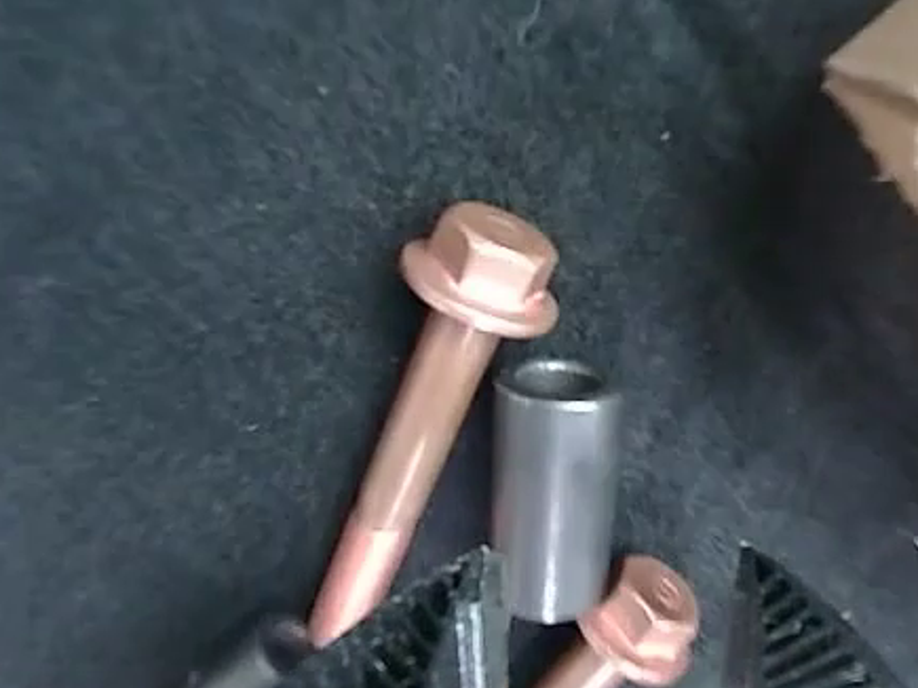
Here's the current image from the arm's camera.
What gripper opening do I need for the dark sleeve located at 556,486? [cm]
1.9 centimeters
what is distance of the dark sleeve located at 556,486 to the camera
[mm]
139 millimeters
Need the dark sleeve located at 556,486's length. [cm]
4.0 centimeters
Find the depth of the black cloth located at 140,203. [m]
0.138 meters
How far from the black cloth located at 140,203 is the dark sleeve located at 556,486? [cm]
7.2 centimeters
